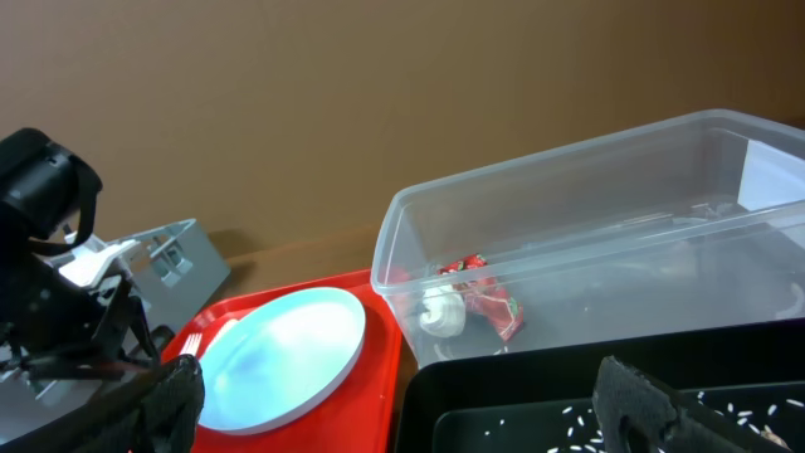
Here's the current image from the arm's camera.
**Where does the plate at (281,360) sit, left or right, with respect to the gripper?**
For the plate at (281,360), it's left.

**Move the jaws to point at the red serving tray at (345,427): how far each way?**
Jog 42 millimeters left and 202 millimeters down.

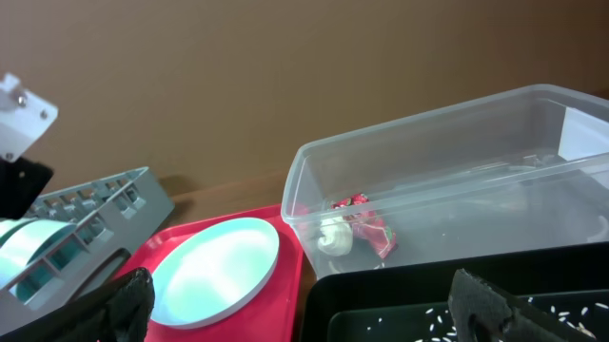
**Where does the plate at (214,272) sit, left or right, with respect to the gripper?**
For the plate at (214,272), it's left.

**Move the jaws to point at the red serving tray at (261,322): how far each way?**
Jog 42 millimeters left and 203 millimeters down.

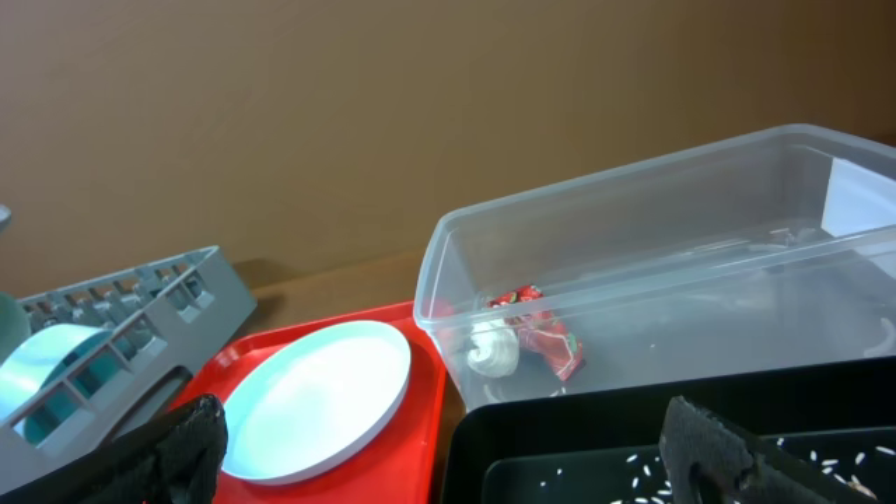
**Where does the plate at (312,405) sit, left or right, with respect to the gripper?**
For the plate at (312,405), it's left.

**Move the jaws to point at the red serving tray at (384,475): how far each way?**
Jog 42 millimeters left and 203 millimeters down.

